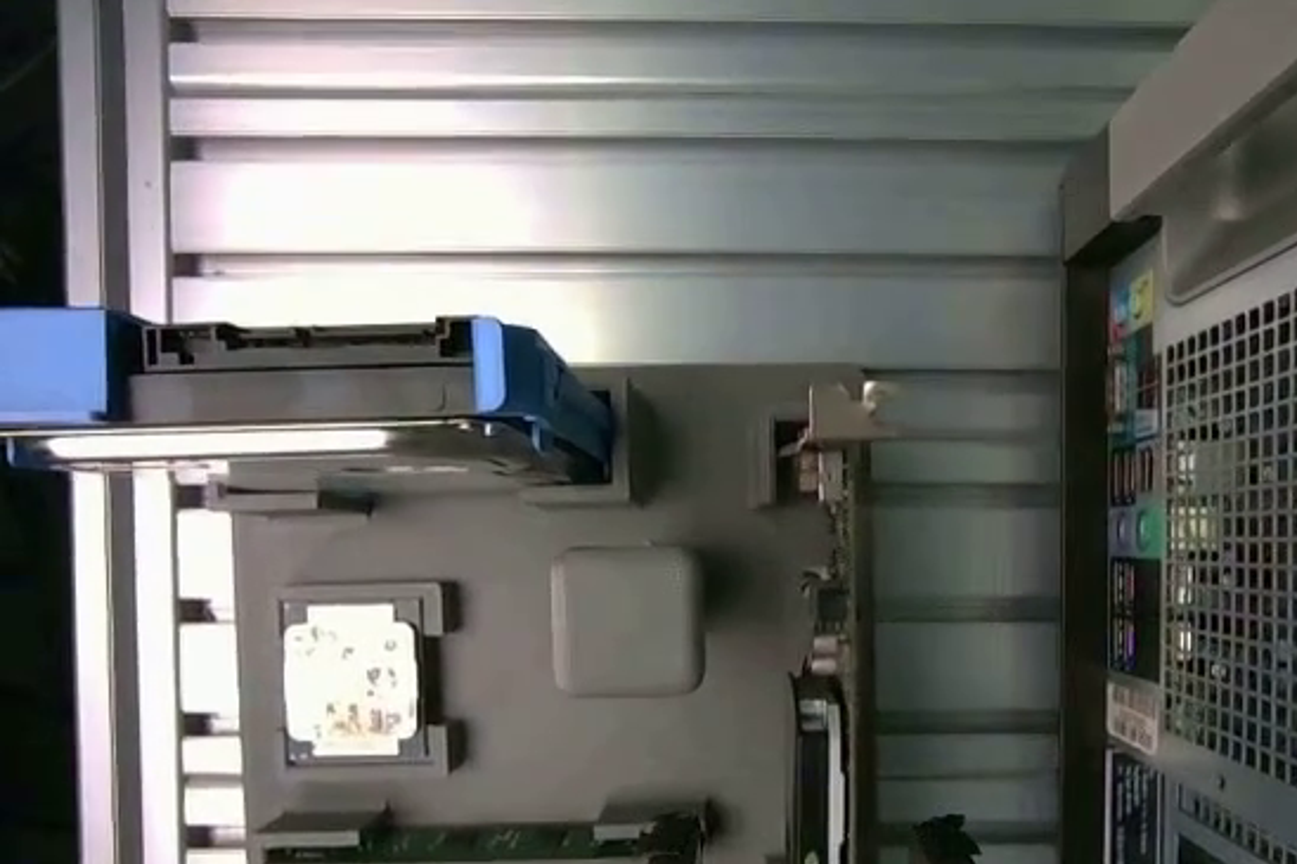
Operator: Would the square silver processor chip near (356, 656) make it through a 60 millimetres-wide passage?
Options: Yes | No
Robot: Yes
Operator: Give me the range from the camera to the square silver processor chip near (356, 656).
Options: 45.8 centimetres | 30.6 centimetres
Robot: 30.6 centimetres
